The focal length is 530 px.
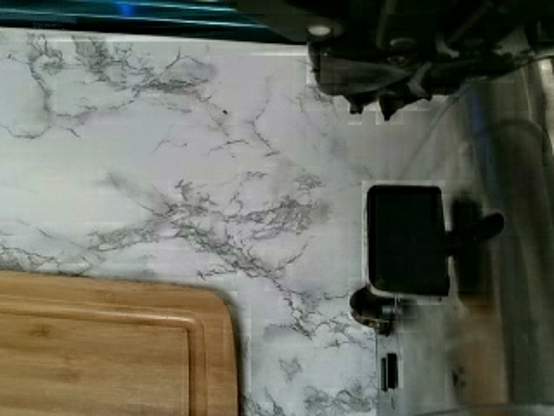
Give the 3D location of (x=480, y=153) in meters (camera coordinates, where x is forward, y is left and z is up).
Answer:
(0.184, -0.070, 0.019)

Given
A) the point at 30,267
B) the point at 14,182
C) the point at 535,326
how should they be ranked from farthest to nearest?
the point at 14,182 → the point at 30,267 → the point at 535,326

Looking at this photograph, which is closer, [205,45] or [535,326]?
[535,326]

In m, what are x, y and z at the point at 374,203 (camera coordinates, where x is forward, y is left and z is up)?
(0.186, -0.034, 0.002)

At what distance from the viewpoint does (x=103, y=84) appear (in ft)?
1.28

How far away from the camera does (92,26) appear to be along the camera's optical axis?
41.2cm

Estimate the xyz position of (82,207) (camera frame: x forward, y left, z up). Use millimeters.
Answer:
(351, 127, 1)

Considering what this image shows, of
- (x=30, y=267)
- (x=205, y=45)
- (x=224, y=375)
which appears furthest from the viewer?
(x=205, y=45)

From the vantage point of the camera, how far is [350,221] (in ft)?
1.16

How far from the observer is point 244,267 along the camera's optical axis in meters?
0.34

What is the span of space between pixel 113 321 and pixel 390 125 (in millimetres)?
229

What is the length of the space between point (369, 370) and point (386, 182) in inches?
4.95

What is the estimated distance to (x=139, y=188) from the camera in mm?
358

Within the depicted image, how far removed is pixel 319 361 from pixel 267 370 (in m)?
0.03

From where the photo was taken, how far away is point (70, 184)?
0.36m

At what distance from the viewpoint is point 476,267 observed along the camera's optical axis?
0.570ft

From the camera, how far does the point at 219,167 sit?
14.41 inches

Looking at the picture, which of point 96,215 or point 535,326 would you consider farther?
point 96,215

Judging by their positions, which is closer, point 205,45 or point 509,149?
point 509,149

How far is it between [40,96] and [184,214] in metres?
0.14

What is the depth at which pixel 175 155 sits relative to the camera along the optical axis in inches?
14.52

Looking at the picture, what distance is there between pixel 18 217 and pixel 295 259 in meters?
0.18

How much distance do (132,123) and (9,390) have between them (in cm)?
18.6
